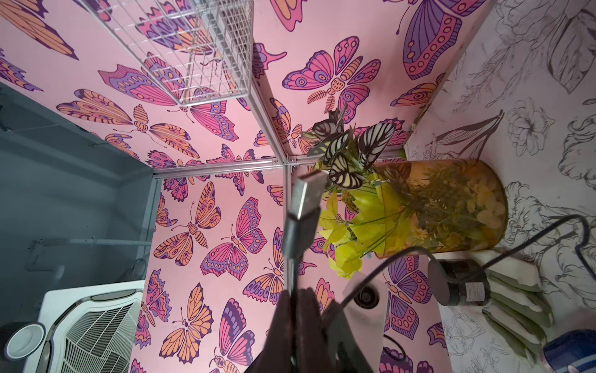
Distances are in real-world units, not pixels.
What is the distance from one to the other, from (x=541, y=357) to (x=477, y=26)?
0.444 metres

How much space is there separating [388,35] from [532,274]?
1.264ft

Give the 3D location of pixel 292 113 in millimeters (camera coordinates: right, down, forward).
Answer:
(1, -174, 567)

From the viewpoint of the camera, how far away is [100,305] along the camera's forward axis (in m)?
1.708

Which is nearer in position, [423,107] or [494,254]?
[494,254]

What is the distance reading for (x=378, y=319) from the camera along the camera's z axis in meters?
0.171

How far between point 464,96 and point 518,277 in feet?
0.884

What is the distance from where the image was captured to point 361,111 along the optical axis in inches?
21.97

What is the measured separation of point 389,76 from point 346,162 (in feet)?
0.921

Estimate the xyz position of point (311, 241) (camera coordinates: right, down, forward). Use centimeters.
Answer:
(0.7, 2.1, 7.9)

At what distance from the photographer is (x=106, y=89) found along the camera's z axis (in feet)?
1.589

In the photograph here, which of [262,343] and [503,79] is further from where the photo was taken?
[262,343]

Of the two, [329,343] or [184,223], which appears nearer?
[329,343]

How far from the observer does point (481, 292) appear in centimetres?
32.7

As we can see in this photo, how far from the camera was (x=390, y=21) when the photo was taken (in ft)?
1.145

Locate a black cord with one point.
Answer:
(402,253)

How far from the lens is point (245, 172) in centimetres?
82.8

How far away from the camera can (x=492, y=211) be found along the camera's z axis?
297 millimetres
